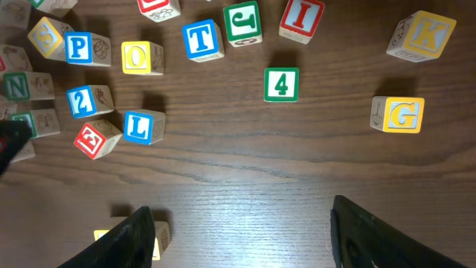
Prompt: Is the wooden block at (303,12) left or right of the gripper, and by how much?
(A) left by 5.6 cm (B) right by 5.6 cm
Response: B

Prompt: How much further along its pointing direction must the tool tip go to reach the level of the cube at (424,30)?
(A) 6.8 cm (B) 3.4 cm (C) 13.7 cm (D) 1.7 cm
Response: C

Prompt: Tell me whether the cube at (424,30) sits left of the fingers.
(A) Yes (B) No
Response: B

Prompt: Tell me the along-axis distance from the gripper's tips to the wooden block at (303,12).
(A) 15.5 cm (B) 87.4 cm (C) 49.1 cm (D) 27.6 cm
Response: A

